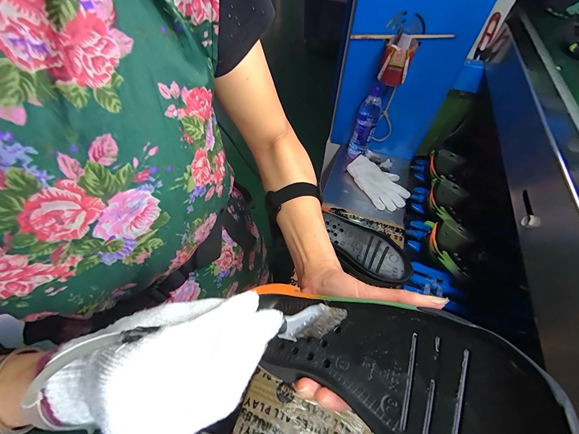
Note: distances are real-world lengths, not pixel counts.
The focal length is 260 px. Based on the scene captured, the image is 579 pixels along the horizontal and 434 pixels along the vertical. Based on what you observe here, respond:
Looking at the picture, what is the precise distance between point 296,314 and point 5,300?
195 millimetres

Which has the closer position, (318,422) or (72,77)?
(72,77)

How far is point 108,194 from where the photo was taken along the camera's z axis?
166 millimetres

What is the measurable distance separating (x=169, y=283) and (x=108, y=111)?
0.710 ft

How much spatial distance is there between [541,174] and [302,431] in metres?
0.529

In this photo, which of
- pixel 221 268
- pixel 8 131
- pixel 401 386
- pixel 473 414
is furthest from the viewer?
pixel 221 268

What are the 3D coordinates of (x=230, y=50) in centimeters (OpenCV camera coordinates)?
(-5.4, -15.2, 23.5)

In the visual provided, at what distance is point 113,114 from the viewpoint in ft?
0.491

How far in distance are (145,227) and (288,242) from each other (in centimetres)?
17.2

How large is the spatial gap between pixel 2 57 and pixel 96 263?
12.9 cm

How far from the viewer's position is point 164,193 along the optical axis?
0.629ft

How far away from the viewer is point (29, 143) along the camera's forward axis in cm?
12.7

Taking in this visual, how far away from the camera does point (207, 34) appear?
19.5 cm

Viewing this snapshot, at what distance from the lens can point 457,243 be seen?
1.935ft

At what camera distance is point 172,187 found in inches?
7.66

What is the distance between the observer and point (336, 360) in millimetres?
208

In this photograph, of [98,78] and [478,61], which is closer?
[98,78]

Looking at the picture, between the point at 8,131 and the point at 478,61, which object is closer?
the point at 8,131

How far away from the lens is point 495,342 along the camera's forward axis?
157mm

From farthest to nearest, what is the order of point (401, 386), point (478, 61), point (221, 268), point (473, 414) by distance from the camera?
point (478, 61) → point (221, 268) → point (401, 386) → point (473, 414)

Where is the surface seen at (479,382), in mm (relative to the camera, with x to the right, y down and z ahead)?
(116, 101, 157)

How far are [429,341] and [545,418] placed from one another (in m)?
0.066

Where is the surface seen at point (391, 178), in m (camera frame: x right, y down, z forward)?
(0.311, -0.116, 0.779)
